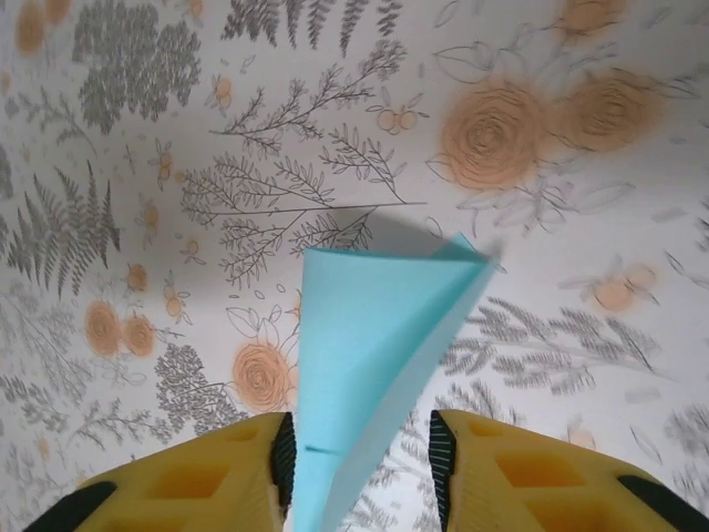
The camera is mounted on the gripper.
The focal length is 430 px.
the light-blue paper at column 382, row 316 lateral position vs fingertips (cm): right 1
forward reach from the gripper tips to the light-blue paper at column 382, row 316 (cm): 9
